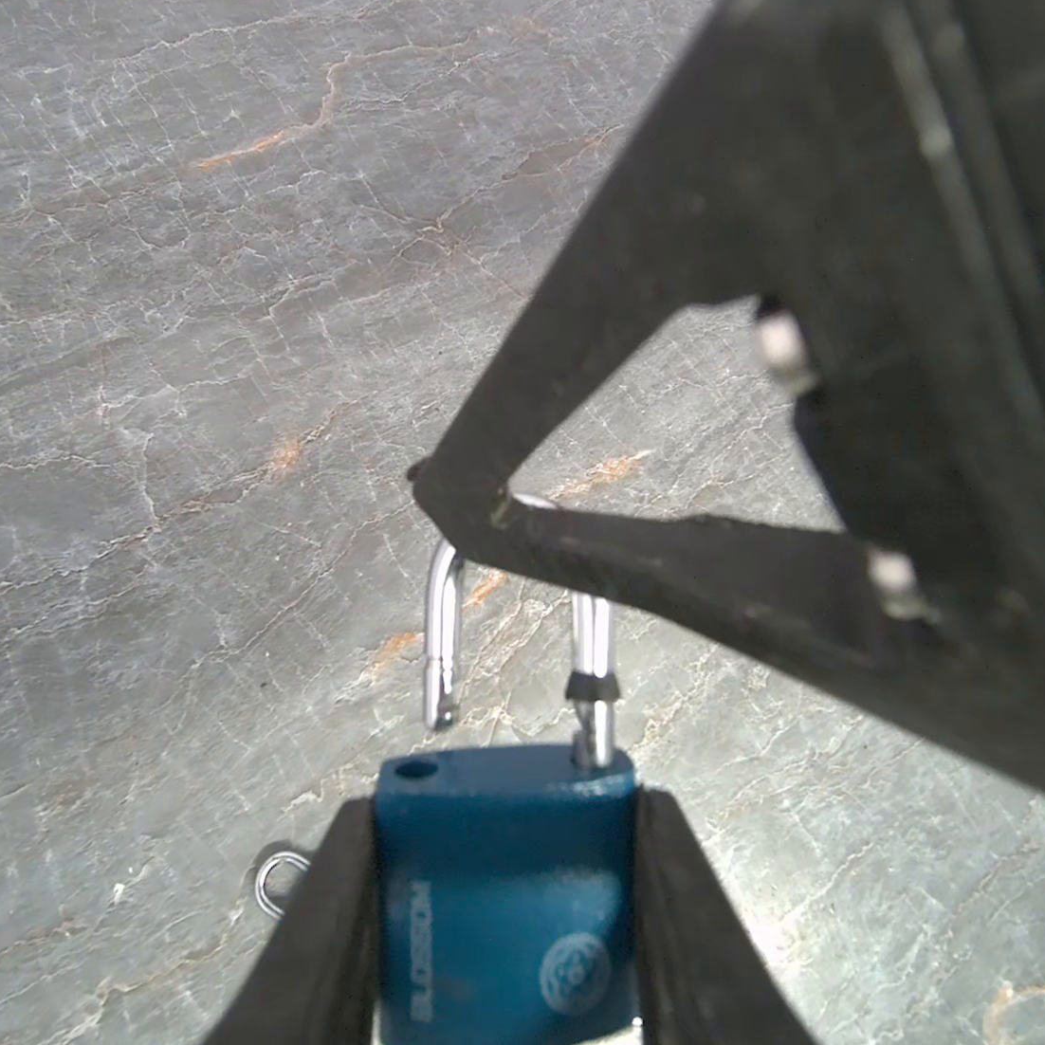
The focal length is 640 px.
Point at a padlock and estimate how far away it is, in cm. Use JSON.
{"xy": [504, 829], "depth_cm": 8.2}
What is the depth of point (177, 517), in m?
0.290
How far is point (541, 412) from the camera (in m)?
0.068
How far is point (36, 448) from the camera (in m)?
0.289
